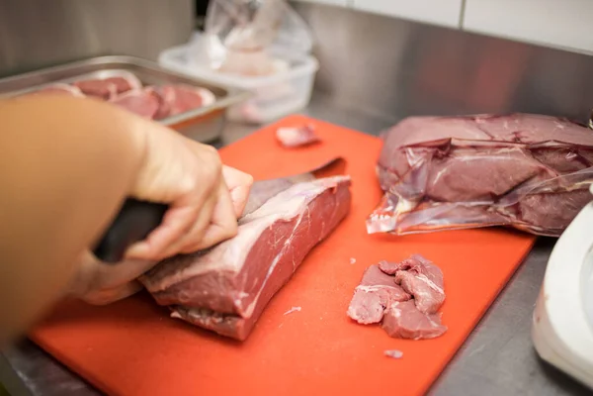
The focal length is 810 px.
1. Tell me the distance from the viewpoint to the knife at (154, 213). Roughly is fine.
roughly 28 inches
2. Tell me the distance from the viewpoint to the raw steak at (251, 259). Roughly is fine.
roughly 33 inches
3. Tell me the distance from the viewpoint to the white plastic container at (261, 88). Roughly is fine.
roughly 51 inches
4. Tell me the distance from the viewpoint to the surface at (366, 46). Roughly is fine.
roughly 51 inches
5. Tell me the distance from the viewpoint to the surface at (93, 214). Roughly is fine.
roughly 25 inches
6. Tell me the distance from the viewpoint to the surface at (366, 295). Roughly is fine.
roughly 34 inches
